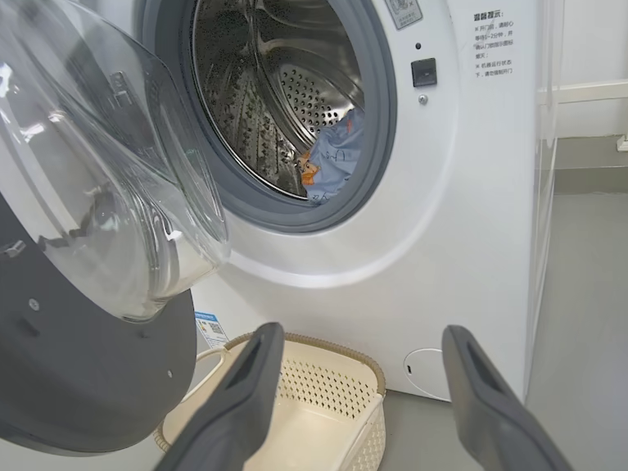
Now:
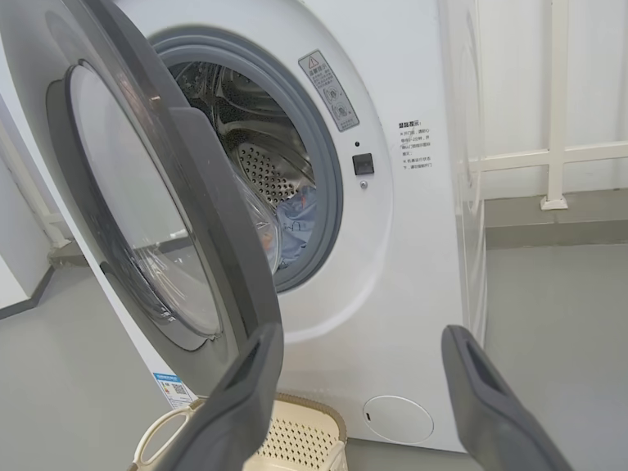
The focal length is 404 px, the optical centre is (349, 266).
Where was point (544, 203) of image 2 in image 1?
[621, 143]
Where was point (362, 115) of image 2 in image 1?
[427, 7]
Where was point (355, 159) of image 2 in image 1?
[415, 66]
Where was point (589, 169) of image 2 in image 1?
out of view
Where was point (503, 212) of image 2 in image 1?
[575, 152]
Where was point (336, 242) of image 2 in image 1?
[385, 171]
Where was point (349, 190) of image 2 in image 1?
[404, 107]
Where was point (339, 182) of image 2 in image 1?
[393, 96]
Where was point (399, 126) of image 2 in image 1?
[475, 19]
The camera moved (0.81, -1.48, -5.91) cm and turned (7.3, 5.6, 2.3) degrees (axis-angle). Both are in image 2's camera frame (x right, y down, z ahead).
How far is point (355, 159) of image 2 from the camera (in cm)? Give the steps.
In image 1: (415, 66)
Lens distortion: small
Corrected for the turn = (415, 66) rotated by (-7.3, -5.6, -2.3) degrees = (366, 127)
Disparity in y = 127 - 159 = -32 px
Pixels from centre = 127 - 266 = -139 px
Depth = (focal length * move down - pixels from centre * move ahead) / disparity = (404 * (-1.48) - (-139) * (-5.91)) / (-32) = (-597.92 - 821.49) / (-32) = -1419.41 / (-32) = 44.4 cm
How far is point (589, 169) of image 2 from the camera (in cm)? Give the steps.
In image 1: out of view, so can't triangulate
Depth ≈ 109.4 cm
